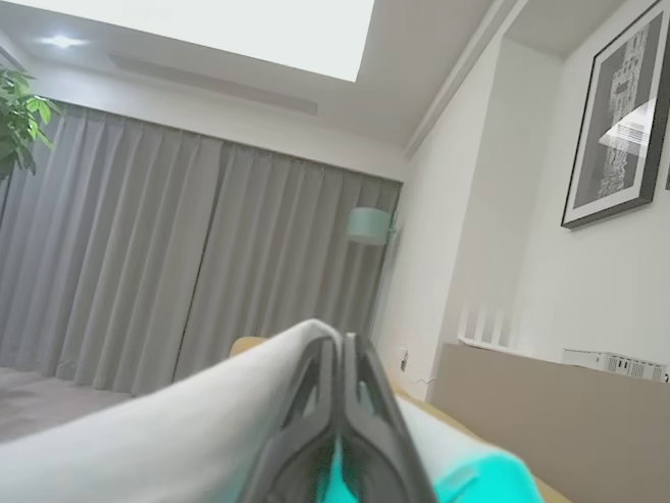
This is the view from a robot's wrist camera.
Say how far the point at 135,56 is from the point at 160,119. Use meters. Answer in a sentence.
Answer:
distance from the point at 135,56 to the point at 160,119 is roughly 0.47 metres
depth check: the point at 488,340 vs the point at 135,56, which is farther
Answer in a sentence.
Answer:
Between the point at 488,340 and the point at 135,56, the greater distance from the camera belongs to the point at 135,56.
The point at 191,364 is how far from the camera? Use meters. Answer in a sentence.
Answer:
The point at 191,364 appears at a camera distance of 3.78 metres.
Checking: how far is the point at 414,182 from my camera right now? Use meters. Answer in a sentence.
Answer:
The point at 414,182 sits 3.70 metres from the camera.
Please give distance of the point at 191,364 from the point at 414,182. Use meters. Answer in a sentence.
Answer:
The distance separating the point at 191,364 and the point at 414,182 is roughly 2.15 metres.
How far from the camera would you say the point at 160,119 is? Use meters. Answer in a sentence.
Answer:
The point at 160,119 is at a depth of 4.10 metres.
How far is the point at 373,26 from the point at 15,263? Use meters. Answer in a sentence.
Answer:
The 3D distance between the point at 373,26 and the point at 15,263 comes to 3.10 metres.
Find which of the point at 373,26 and the point at 15,263 lies farther from the camera. Answer in a sentence.
Answer:
Comparing the point at 373,26 with the point at 15,263, the object at greater depth is the point at 15,263.
